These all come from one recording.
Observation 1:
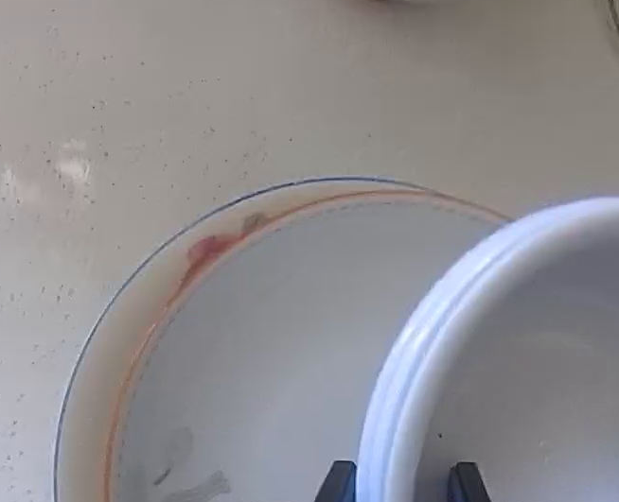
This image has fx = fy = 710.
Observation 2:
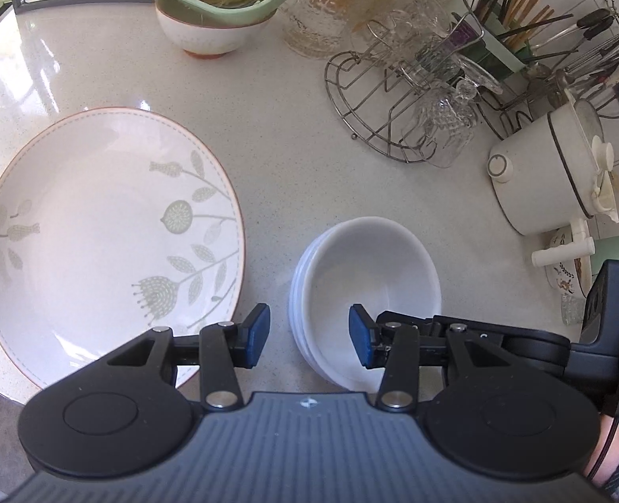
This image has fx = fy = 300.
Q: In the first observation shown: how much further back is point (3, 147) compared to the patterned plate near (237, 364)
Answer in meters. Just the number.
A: 0.033
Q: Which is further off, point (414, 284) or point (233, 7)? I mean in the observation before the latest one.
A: point (233, 7)
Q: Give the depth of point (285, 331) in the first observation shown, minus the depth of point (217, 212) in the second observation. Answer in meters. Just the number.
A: 0.042
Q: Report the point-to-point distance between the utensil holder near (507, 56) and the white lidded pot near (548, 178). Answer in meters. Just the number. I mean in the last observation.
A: 0.191
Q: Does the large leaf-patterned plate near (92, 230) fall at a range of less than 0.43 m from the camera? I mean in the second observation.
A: yes
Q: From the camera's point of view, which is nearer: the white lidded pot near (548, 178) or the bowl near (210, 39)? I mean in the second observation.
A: bowl
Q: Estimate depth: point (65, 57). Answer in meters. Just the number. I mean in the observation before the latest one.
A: 0.262
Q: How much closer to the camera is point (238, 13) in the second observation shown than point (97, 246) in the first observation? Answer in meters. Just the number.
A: 0.088
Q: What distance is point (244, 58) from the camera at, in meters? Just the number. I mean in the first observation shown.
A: 0.283
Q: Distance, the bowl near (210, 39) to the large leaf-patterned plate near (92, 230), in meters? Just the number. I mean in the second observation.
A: 0.180
